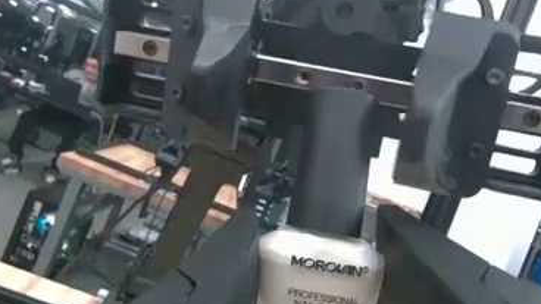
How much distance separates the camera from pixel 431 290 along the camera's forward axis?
72mm

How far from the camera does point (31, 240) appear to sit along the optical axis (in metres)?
2.40

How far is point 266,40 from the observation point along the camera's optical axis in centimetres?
18.2

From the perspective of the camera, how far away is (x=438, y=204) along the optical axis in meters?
0.70

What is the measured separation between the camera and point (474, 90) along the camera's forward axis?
0.15 metres

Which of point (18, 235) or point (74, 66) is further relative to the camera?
point (74, 66)

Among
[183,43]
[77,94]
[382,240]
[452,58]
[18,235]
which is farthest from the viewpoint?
[77,94]

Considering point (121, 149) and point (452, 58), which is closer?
point (452, 58)

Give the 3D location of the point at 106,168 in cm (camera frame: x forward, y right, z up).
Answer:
(201.9, -69.2, -6.7)

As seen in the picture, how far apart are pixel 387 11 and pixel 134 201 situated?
188.8cm

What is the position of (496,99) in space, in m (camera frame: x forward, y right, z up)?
(0.149, 0.072, 0.017)

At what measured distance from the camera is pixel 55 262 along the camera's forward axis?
2.23 m

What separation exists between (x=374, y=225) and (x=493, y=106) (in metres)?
0.08

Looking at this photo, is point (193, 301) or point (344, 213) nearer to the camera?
point (193, 301)

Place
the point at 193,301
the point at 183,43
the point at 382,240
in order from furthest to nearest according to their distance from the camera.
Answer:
the point at 183,43, the point at 382,240, the point at 193,301

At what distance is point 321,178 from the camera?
106 millimetres

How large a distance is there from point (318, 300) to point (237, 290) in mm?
32

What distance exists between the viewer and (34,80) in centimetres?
400.6

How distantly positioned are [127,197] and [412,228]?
1.97 m

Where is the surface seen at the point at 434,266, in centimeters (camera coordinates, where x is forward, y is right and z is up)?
(7.2, 2.5, -1.7)

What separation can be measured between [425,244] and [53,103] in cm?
432.9

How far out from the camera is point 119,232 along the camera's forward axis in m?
3.10
